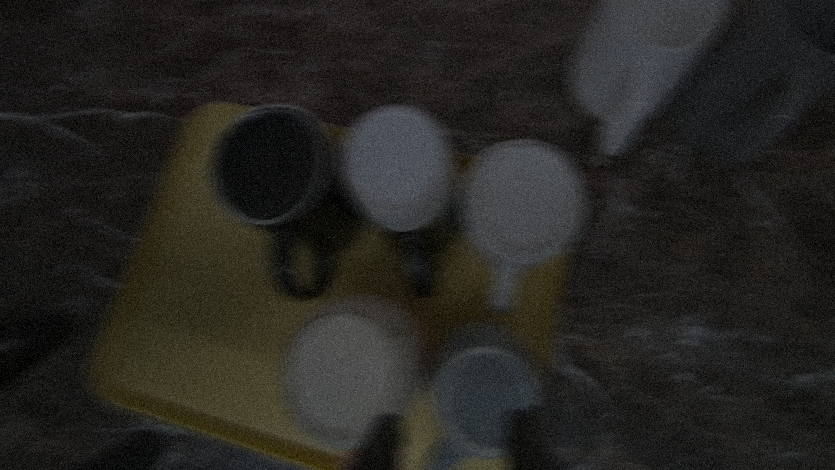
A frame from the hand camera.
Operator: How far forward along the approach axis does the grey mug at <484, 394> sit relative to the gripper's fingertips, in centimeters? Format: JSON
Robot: {"value_cm": 5.9}
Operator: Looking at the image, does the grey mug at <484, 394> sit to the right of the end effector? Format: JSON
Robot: {"value": true}
